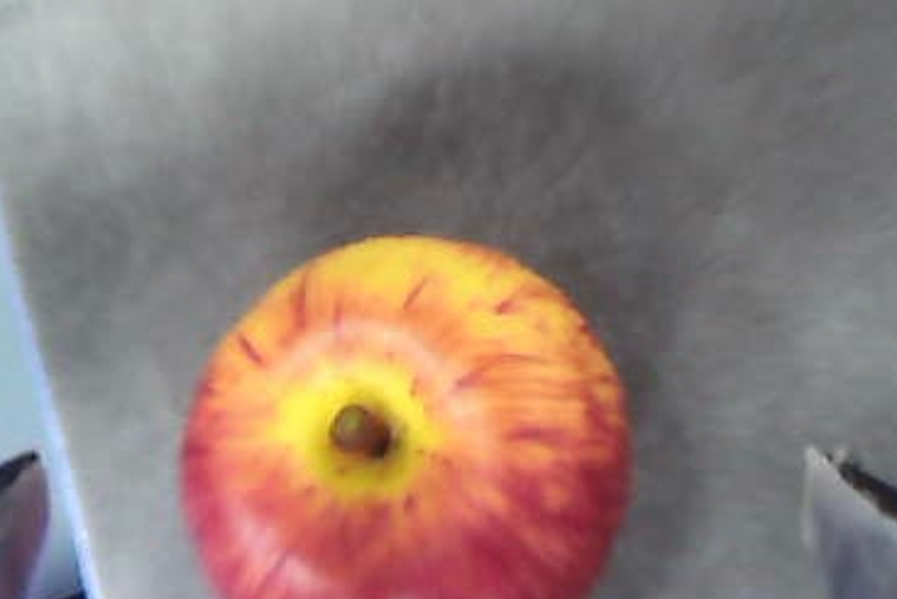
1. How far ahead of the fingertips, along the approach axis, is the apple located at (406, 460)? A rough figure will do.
2 centimetres or so.
